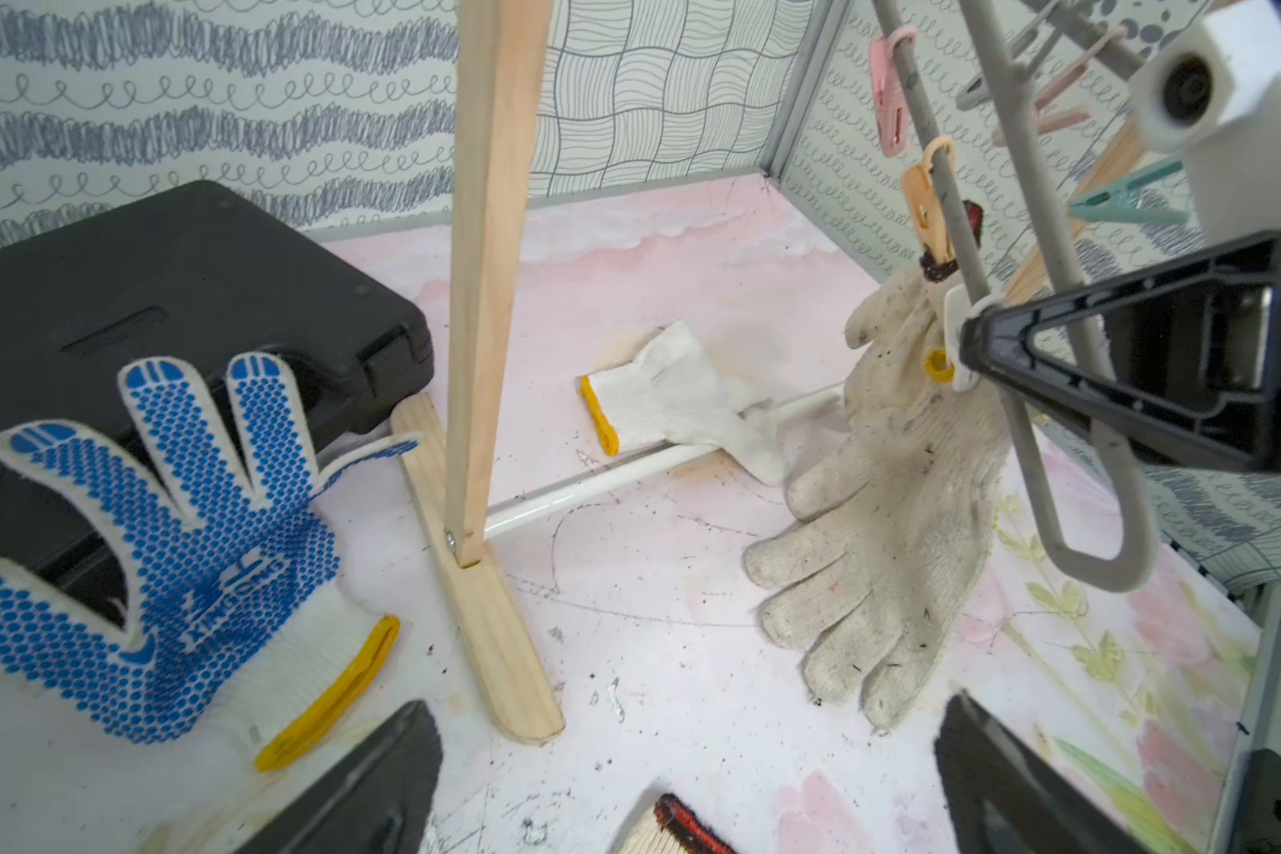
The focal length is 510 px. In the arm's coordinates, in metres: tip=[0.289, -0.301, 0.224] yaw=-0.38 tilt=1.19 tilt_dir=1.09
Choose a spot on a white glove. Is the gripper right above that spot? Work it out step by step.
White glove: at (678, 390)
Where the gripper would land: (582, 839)
Offset right in the picture: about 0.036 m
Offset up in the picture: about 0.255 m
Picture right, in the arm's axes = (cos(yaw), sin(yaw)) = (cos(-0.38), sin(-0.38)) = (0.929, -0.371)
Picture up, in the arm's axes = (-sin(yaw), cos(yaw)) = (0.371, 0.929)
Move = offset right * picture right + offset up * picture up = 0.036 * (0.929, -0.371) + 0.255 * (0.371, 0.929) = (0.128, 0.224) m
New position = tip + move = (0.289, -0.301) + (0.128, 0.224) = (0.417, -0.077) m
Distance to move = sqrt(0.128^2 + 0.224^2) = 0.258 m
Lined up (within 0.02 m)? 0.258 >= 0.02, so no
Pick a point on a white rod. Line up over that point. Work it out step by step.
White rod: at (599, 483)
Where the gripper would land: (582, 839)
Offset right in the picture: about -0.015 m (measured parallel to the ground, though from here the point appears right of the landing spot)
Offset up in the picture: about 0.174 m
Picture right, in the arm's axes = (cos(yaw), sin(yaw)) = (cos(-0.38), sin(-0.38)) = (0.929, -0.371)
Picture up, in the arm's axes = (-sin(yaw), cos(yaw)) = (0.371, 0.929)
Move = offset right * picture right + offset up * picture up = -0.015 * (0.929, -0.371) + 0.174 * (0.371, 0.929) = (0.051, 0.167) m
New position = tip + move = (0.289, -0.301) + (0.051, 0.167) = (0.340, -0.134) m
Distance to move = sqrt(0.051^2 + 0.167^2) = 0.175 m
Lined up already (within 0.02 m)? 0.175 >= 0.02, so no
